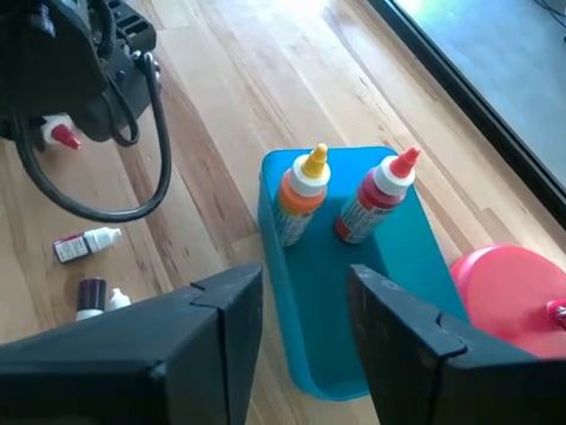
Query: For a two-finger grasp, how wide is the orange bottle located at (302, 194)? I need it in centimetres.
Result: 3.2
